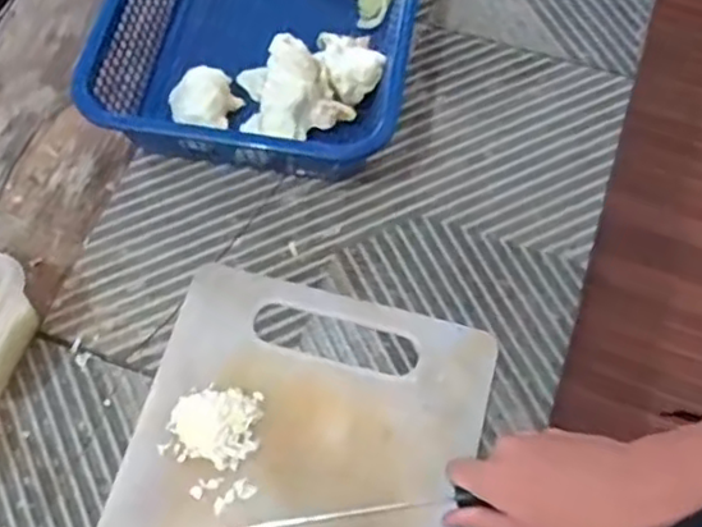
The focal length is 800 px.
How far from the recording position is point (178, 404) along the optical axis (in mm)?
601

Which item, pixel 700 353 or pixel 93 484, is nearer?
pixel 93 484

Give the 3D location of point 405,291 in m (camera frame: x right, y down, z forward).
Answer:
(0.044, 0.022, 0.649)

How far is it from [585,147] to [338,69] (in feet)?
0.756

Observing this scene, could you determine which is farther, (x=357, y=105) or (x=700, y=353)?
(x=700, y=353)

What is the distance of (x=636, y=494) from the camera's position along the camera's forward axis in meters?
0.478

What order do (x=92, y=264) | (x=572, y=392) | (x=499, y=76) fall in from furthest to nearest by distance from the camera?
(x=572, y=392) → (x=499, y=76) → (x=92, y=264)

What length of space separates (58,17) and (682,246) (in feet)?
4.461

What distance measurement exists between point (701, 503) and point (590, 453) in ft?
0.221

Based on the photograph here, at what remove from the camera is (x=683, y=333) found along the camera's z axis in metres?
1.660

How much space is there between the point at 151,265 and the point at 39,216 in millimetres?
112

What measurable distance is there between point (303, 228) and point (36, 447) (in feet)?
0.877

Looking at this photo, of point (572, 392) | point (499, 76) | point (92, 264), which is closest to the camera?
point (92, 264)

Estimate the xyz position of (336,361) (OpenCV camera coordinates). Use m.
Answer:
(-0.011, 0.076, 0.622)

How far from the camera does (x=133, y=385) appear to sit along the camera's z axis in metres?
0.617

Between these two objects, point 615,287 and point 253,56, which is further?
point 615,287

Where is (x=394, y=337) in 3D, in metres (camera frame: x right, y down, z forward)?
(0.034, 0.057, 0.628)

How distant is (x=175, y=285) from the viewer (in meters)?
0.646

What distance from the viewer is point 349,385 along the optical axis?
615 mm

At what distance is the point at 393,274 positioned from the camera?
655 mm

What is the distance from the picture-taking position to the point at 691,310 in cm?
166.4

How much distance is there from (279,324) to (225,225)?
3.97 inches

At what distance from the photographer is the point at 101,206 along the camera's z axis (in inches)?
27.03
